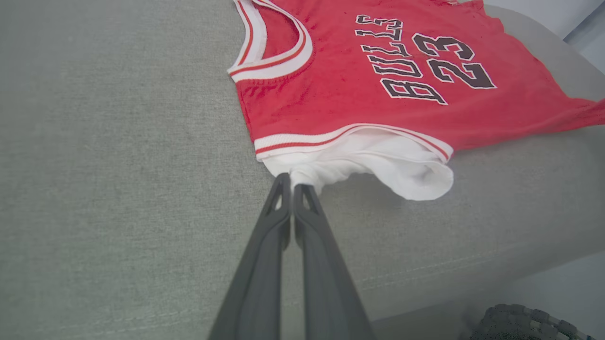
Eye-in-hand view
- Camera distance of pixel column 184, row 293?
- 0.138 m
- how far is pixel column 408, row 167 from pixel column 134, row 46 in real life
- 0.273 m
- Could you estimate how far pixel column 134, row 46 is from the camera?
- 0.223 m
- What is the distance between pixel column 184, row 293 and pixel column 174, row 155, measured point to point?
- 0.097 m
- How far back from the lens is pixel column 513, row 117?
- 0.258 m
- Please tell me whether pixel column 174, row 155 or pixel column 114, row 300 is farther from the camera.
- pixel column 174, row 155
- Pixel column 408, row 167 is how far from the camera?
- 0.160 m
